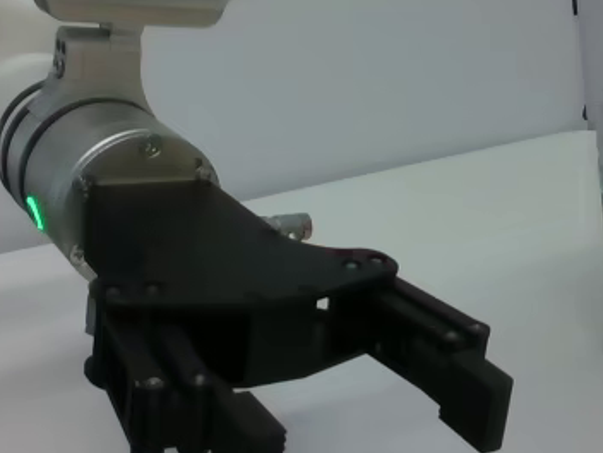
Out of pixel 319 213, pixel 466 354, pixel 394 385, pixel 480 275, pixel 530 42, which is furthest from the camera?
pixel 530 42

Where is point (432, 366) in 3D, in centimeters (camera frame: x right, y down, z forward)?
(3.5, 3.7, 27.8)

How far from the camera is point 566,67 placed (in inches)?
36.33

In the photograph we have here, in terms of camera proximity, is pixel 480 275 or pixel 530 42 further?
pixel 530 42

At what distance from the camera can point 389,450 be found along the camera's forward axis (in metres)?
0.436

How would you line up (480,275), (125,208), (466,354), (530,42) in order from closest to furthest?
(466,354)
(125,208)
(480,275)
(530,42)

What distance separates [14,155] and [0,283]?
1.226ft

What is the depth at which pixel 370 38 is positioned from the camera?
870 mm

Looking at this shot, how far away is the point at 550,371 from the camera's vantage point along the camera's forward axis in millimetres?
481

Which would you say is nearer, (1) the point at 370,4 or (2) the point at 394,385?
(2) the point at 394,385

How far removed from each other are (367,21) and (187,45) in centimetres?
15.3

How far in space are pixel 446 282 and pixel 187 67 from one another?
0.329m

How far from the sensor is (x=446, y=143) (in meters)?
0.914

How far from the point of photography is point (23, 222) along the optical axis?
838 millimetres

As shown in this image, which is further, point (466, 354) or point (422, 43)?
point (422, 43)

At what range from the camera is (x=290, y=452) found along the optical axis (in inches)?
17.65

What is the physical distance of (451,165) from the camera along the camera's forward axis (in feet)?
2.890

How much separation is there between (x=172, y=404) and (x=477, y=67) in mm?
708

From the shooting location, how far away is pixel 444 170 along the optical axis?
0.865 m

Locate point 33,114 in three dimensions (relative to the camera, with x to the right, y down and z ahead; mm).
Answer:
(-99, -42, 392)

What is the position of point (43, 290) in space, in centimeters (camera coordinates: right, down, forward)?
(-17.3, 4.3, 71.7)

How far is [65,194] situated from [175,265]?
3.07 inches

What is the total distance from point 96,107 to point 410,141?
21.67 inches
